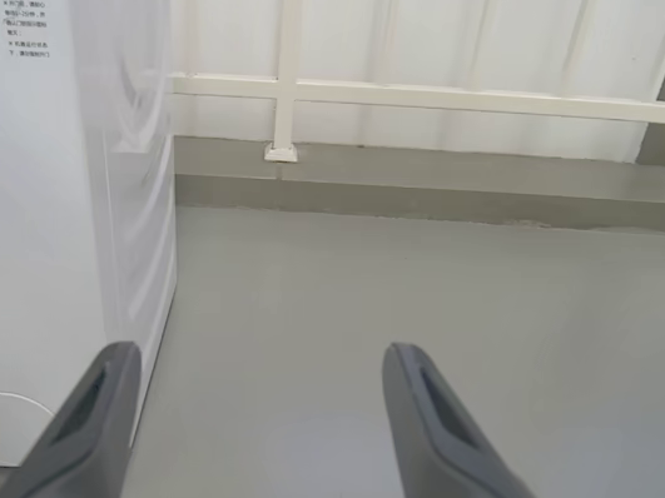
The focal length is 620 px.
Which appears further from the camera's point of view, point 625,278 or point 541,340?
point 625,278

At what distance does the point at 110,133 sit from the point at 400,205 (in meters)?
0.892

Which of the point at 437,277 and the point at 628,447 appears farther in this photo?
the point at 437,277

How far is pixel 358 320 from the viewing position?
3.186 ft

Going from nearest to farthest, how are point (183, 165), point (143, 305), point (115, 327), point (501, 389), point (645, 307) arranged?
point (115, 327), point (143, 305), point (501, 389), point (645, 307), point (183, 165)

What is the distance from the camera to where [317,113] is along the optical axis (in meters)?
1.413

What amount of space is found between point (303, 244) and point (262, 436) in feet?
1.614

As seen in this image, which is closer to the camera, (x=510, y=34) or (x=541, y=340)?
(x=541, y=340)

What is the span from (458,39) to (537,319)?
1.980 feet

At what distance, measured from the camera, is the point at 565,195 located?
1339mm

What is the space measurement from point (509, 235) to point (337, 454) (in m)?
0.712

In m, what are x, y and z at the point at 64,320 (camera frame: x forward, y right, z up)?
(0.514, -0.233, -0.063)

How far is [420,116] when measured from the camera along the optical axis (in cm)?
144.7

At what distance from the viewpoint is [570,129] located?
148.3cm

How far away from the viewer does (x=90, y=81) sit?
0.446 metres

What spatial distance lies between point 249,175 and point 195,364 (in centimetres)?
53.3

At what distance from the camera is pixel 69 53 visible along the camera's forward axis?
1.330 ft

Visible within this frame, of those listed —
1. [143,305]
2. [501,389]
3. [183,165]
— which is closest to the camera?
[143,305]

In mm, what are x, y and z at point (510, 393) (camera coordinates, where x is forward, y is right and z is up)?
(858, 231, -191)

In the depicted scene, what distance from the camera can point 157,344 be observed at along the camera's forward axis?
32.31 inches

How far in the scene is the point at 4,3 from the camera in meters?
0.385

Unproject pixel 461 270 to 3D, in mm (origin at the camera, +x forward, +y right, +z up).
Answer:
(1147, 224, -39)

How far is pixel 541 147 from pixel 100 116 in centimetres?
121.8
